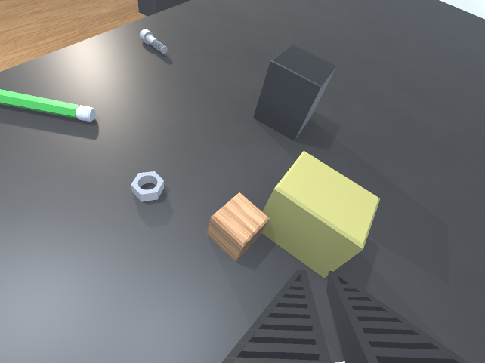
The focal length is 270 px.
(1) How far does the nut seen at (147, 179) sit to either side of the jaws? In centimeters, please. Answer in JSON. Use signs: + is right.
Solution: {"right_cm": -10}
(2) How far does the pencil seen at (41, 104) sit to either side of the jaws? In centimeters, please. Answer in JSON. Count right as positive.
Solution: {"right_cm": -18}
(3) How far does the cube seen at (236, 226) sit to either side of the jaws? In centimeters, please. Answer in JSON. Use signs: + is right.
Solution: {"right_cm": -4}
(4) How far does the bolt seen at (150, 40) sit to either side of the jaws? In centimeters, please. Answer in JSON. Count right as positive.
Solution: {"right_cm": -14}
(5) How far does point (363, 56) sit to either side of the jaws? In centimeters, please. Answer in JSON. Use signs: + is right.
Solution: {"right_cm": 12}
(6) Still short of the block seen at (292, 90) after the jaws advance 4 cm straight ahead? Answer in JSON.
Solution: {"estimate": true}
